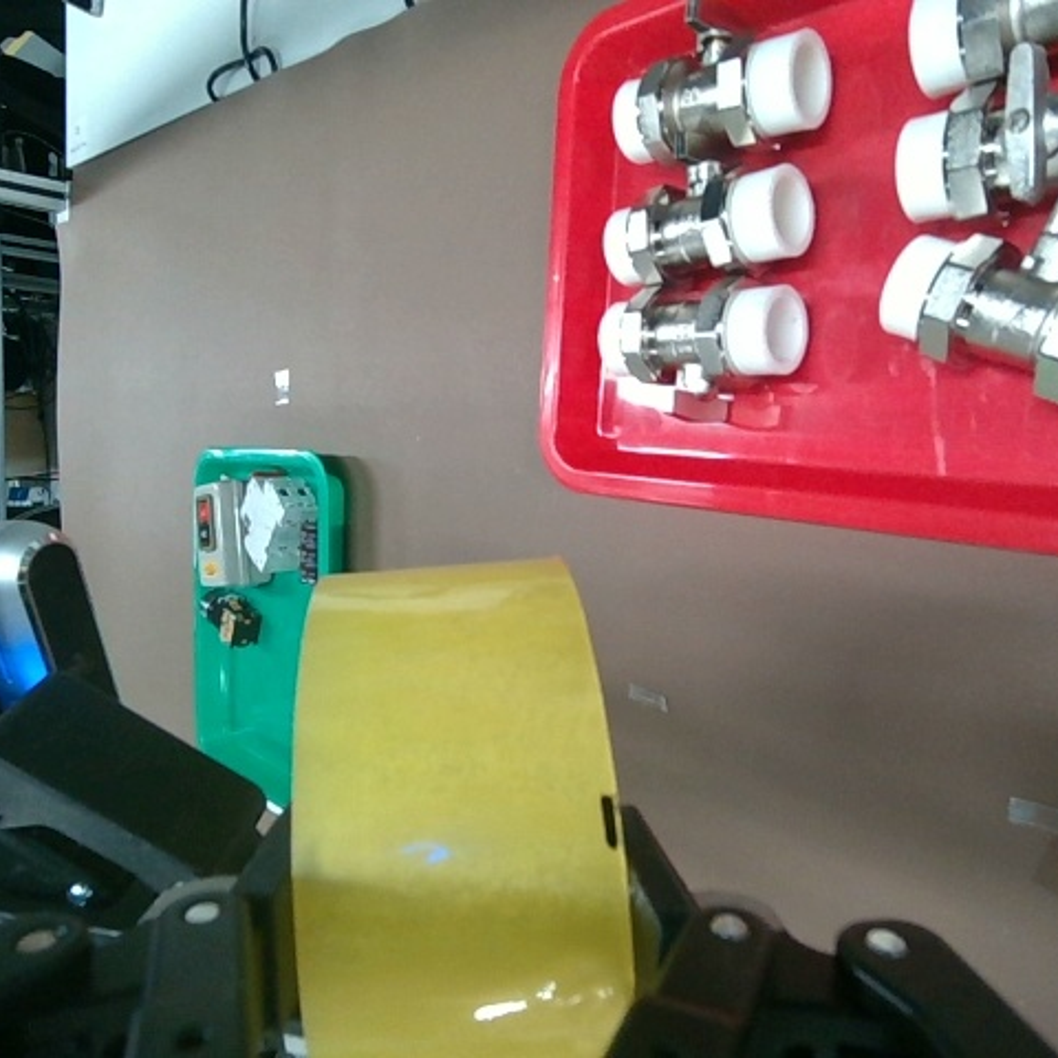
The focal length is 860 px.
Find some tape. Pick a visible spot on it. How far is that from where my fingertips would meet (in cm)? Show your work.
Where the fingertips would meet: pixel (476, 843), depth ~ 16.4 cm
Tape: pixel (461, 887), depth ~ 12.5 cm
Forward = object depth - fingertip depth = 12.5 - 16.4 = -3.9 cm
Right of the fingertips ~ 0.0 cm
Down from the fingertips ~ -0.8 cm
Distance = sqrt(forward**2 + right**2 + down**2) = sqrt((-3.9)**2 + 0.0**2 + (-0.8)**2) = 4.0 cm
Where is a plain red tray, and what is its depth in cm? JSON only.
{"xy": [882, 439], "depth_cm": 38.7}
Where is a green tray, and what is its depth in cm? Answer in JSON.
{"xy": [245, 688], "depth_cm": 87.6}
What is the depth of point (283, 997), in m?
0.12
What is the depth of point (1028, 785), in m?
0.35
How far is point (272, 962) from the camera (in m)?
0.12
